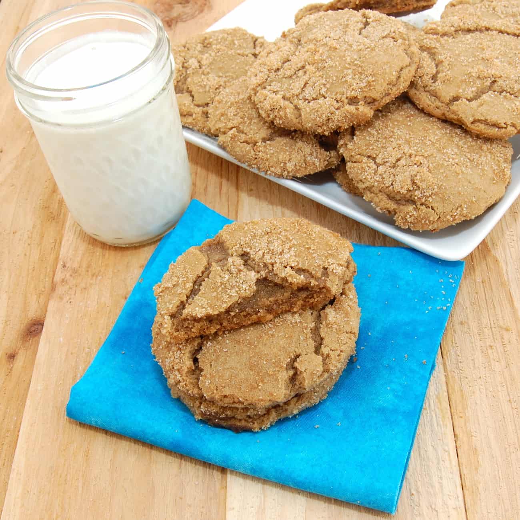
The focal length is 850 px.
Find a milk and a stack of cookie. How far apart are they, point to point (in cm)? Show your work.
Milk: pixel (112, 135), depth ≈ 36.1 cm
Stack of cookie: pixel (256, 321), depth ≈ 34.4 cm
Difference across the image ≈ 9.9 cm
Depth difference = 36.1 - 34.4 = 1.7 cm
Total distance = √(difference across the image² + depth difference²) = √(9.9² + 1.7²) = 10.0 cm
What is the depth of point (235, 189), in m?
0.445
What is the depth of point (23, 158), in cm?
46.9
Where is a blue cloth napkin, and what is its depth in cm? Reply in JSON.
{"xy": [322, 431], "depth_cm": 34.0}
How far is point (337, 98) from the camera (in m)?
0.384
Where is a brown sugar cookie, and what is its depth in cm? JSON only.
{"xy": [263, 364], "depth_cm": 33.4}
